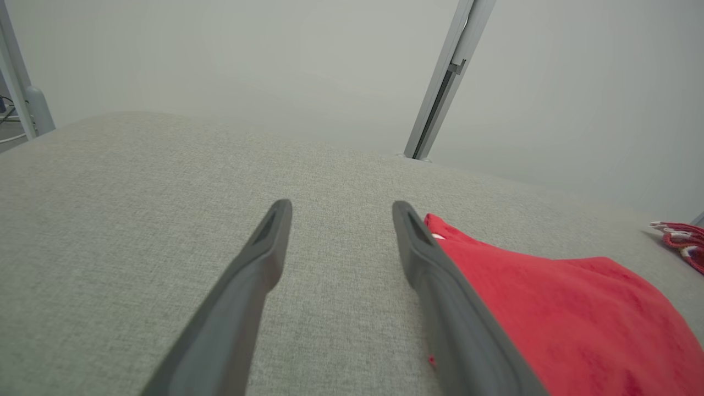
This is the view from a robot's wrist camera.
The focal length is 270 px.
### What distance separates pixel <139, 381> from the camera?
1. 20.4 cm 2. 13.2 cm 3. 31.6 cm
2.

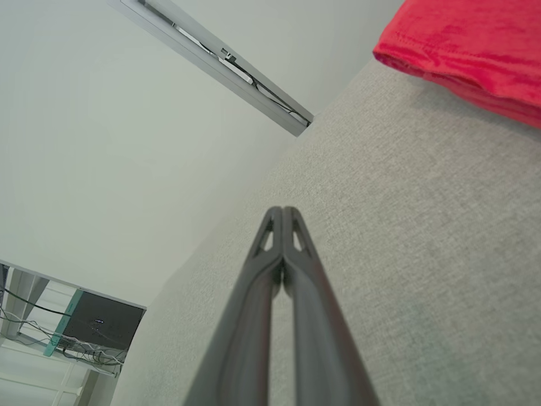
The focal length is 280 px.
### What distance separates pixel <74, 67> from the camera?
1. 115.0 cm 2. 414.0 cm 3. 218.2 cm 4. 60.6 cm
4.

